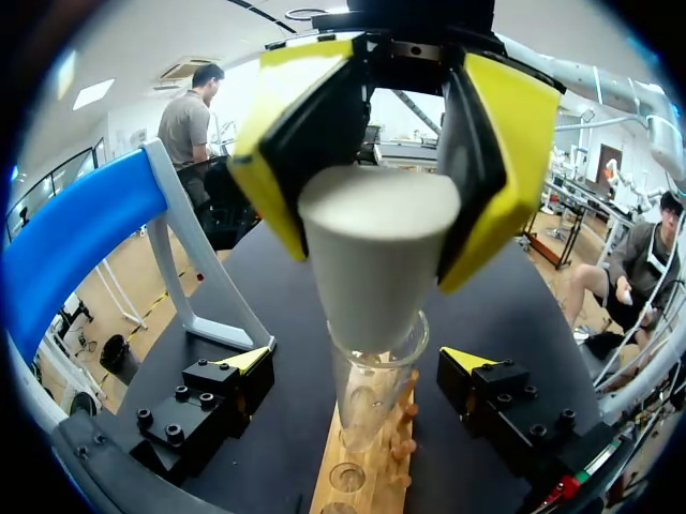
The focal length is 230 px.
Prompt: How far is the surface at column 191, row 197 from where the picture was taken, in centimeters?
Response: 104.0 centimeters

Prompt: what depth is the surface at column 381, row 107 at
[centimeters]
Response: 383.6 centimeters

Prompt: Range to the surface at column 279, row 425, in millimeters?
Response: 189 millimeters

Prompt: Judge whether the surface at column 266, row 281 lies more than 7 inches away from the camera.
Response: yep

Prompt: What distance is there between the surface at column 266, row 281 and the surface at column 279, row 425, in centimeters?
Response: 25.3 centimeters

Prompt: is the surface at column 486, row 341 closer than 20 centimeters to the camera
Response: nope

